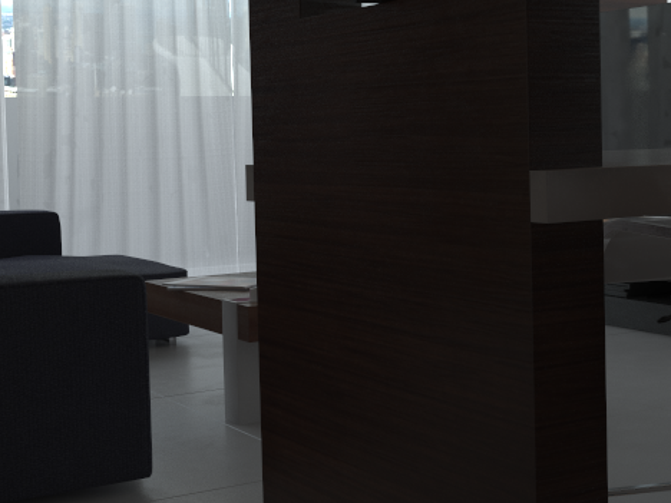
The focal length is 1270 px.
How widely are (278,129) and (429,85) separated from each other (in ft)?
1.41

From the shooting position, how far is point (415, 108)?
5.33ft

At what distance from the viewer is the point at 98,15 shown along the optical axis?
616 cm

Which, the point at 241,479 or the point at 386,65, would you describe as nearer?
the point at 386,65

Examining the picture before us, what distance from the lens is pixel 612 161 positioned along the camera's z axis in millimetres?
1684

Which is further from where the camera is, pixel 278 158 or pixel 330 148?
pixel 278 158

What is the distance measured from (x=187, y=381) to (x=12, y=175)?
2444mm

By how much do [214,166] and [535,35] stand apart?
5.23m

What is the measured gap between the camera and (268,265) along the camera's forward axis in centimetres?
203

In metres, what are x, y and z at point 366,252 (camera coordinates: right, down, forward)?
(0.04, 0.00, 1.76)

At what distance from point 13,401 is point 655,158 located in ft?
5.21

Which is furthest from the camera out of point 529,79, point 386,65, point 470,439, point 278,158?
point 278,158

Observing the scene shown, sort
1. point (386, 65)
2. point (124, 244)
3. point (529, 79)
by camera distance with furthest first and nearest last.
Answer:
point (124, 244) > point (386, 65) > point (529, 79)

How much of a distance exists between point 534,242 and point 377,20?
0.43 m

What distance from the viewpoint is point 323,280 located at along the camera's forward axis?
6.15 ft

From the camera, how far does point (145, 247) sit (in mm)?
6407

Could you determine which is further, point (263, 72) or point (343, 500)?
point (263, 72)

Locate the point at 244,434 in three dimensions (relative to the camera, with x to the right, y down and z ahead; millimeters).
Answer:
(-244, 493, 3463)

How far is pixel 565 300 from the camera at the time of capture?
1.46 metres

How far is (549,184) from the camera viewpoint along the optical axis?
140 centimetres

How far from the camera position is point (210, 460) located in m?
3.20

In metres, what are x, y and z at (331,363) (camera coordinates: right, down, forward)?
(0.00, 0.16, 1.87)

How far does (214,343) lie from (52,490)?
7.13 ft
